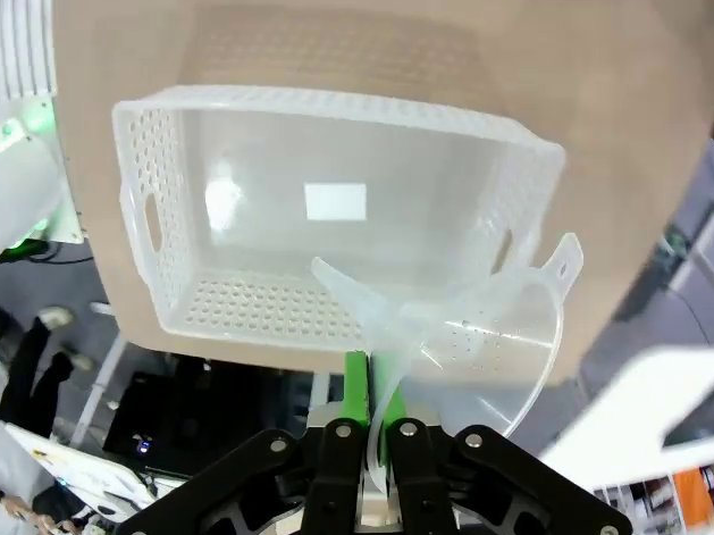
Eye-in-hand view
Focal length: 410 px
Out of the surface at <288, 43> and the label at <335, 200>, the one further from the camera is the label at <335, 200>.
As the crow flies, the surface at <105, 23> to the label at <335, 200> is 24.8 centimetres.
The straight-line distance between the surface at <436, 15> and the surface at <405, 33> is 2.5 centimetres.
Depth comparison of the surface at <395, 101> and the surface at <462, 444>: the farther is the surface at <395, 101>.
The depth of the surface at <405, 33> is 25.1 centimetres.
